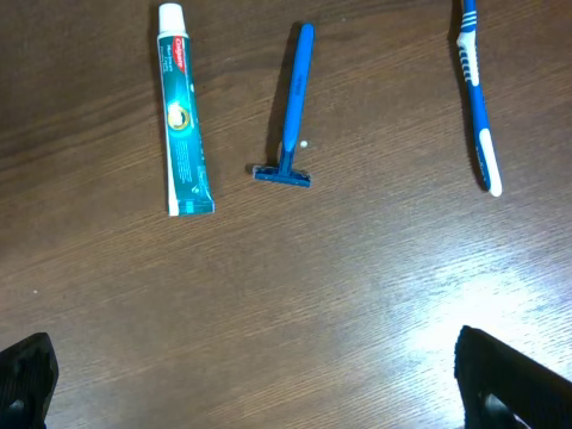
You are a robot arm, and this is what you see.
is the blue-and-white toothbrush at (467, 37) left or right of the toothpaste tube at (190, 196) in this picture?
right
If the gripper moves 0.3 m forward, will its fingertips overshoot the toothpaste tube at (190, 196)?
yep
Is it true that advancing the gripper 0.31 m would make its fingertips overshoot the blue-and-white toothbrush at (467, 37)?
yep
